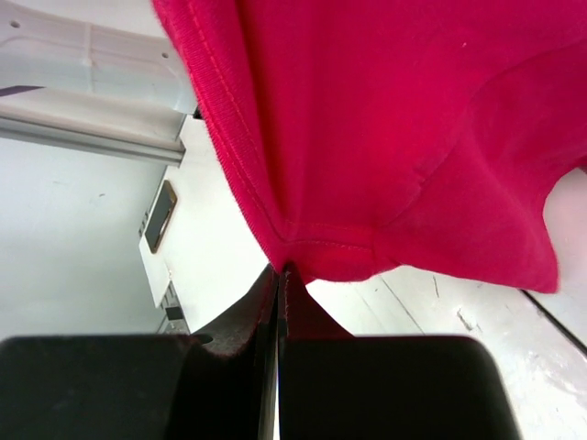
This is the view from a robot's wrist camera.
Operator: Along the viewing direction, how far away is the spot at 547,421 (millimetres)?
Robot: 253 mm.
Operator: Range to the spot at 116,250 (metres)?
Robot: 0.98 m.
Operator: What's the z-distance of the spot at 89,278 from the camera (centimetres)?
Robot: 100 cm.
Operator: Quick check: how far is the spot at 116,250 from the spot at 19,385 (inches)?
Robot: 42 in.
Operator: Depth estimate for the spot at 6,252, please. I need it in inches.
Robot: 33 in.
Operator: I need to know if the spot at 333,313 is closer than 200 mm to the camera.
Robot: No.
